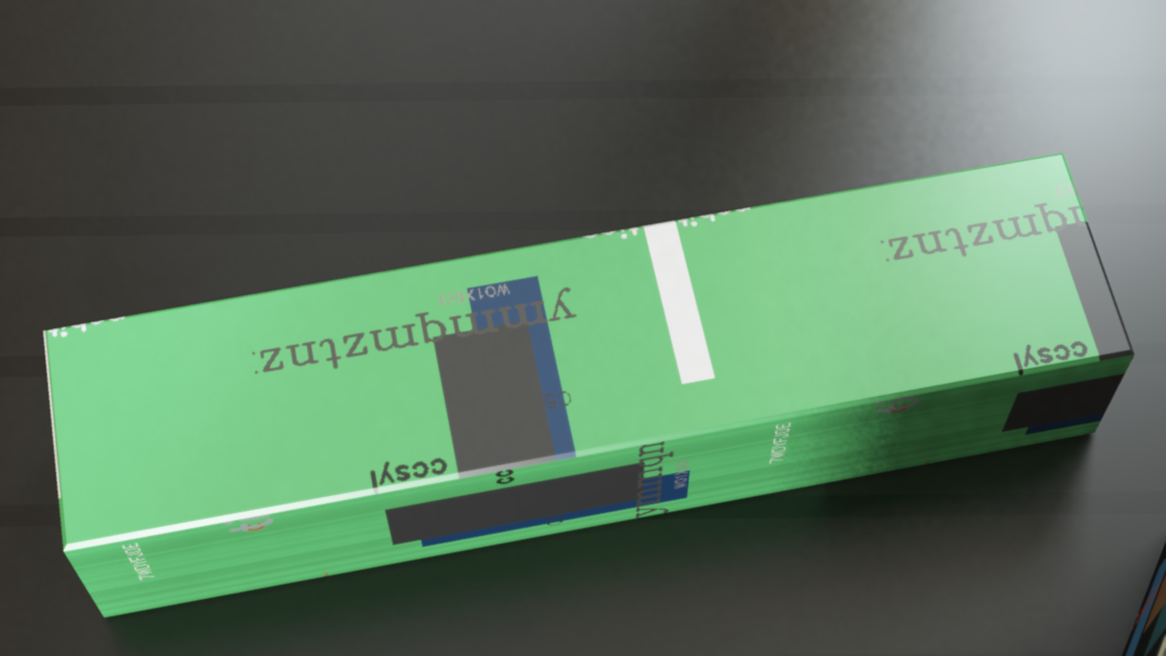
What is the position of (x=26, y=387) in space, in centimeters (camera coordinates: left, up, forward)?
(11.2, -1.2, 42.7)

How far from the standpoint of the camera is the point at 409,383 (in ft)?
1.27

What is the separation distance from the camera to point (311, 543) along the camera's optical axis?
39.2 cm

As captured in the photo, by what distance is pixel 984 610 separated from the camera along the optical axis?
0.41 meters

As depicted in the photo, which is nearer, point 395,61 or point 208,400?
point 208,400

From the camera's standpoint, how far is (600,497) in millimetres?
400

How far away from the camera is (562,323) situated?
0.39 meters

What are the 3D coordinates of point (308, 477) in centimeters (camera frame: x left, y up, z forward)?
(4.9, -2.7, 37.8)

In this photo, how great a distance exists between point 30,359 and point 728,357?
0.14 m

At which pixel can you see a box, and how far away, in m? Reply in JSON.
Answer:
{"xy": [578, 383], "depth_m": 0.387}

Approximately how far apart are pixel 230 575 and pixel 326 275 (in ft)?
0.23

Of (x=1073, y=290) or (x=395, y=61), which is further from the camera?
(x=395, y=61)

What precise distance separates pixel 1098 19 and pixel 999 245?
9.2 centimetres

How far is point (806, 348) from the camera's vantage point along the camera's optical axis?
0.39 metres

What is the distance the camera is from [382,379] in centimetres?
38.7

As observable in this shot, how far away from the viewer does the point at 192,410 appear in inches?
15.14

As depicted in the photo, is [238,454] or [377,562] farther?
[377,562]

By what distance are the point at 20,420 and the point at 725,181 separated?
6.01 inches
